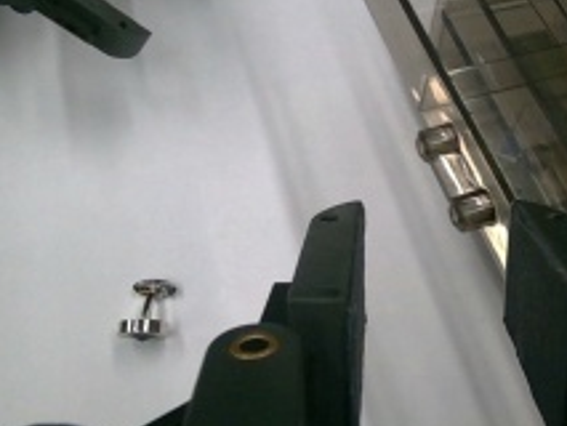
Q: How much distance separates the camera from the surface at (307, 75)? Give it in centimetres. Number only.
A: 30.1
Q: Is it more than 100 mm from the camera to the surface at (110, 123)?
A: Yes.
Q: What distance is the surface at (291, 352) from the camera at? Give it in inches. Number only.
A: 2.7
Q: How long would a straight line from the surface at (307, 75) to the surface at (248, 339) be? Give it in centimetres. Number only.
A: 24.5
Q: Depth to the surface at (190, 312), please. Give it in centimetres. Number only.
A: 24.6
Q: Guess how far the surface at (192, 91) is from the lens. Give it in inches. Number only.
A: 11.8
